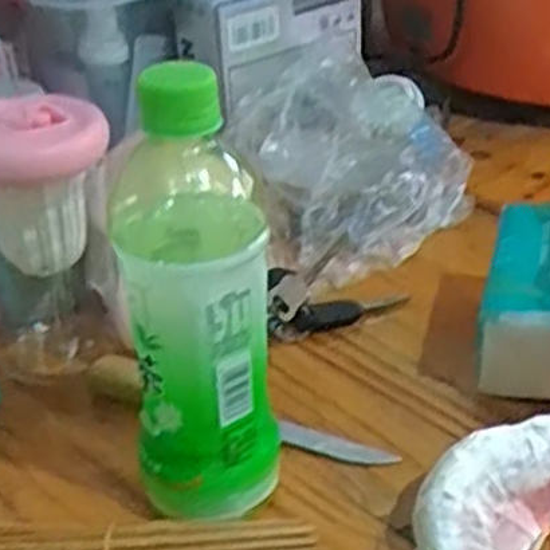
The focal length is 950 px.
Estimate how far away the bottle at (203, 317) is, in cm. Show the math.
Endpoints: (165, 61), (227, 518)
Real size ≈ 20.6 cm
Size in the image = √((227 - 165)² + (518 - 61)²) = 461 px
Depth = focal length · real size / size in the image = 950 · 20.6 / 461 = 42.5 cm
